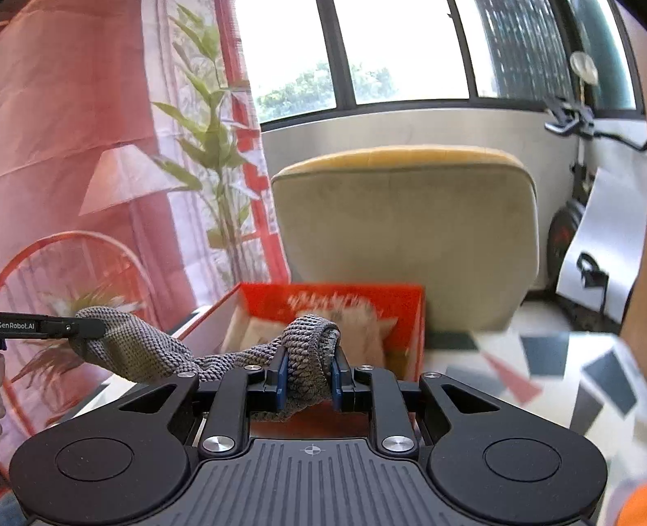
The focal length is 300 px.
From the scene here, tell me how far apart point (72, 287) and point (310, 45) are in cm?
181.6

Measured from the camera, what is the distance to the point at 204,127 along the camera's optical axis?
71.8cm

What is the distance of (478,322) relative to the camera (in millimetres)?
510

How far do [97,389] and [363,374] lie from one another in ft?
2.059

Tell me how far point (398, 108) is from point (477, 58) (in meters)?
0.611

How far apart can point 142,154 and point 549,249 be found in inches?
69.96

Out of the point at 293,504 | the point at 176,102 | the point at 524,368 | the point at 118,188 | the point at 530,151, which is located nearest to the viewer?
the point at 293,504

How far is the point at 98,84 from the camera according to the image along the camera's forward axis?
16.91 inches

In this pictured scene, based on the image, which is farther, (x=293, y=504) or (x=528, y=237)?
(x=528, y=237)

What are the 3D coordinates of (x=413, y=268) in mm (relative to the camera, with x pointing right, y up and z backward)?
(141, -7, -465)

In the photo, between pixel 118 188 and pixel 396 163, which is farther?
pixel 118 188

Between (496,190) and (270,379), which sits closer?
(270,379)

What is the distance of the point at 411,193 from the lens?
38.4 cm

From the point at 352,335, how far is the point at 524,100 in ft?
5.687

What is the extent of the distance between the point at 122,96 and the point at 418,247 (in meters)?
0.676

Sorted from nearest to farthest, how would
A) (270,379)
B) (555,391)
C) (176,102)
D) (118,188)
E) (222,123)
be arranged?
1. (270,379)
2. (555,391)
3. (118,188)
4. (176,102)
5. (222,123)

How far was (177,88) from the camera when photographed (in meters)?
0.617

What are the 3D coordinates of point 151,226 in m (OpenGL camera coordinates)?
(-0.386, 0.088, -0.609)

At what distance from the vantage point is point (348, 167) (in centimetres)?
39.6

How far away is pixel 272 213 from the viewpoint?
1002mm

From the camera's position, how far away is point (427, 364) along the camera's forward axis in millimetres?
452

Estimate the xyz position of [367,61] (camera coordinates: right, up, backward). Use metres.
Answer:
(0.270, 1.182, -1.493)

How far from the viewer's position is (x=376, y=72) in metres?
1.509
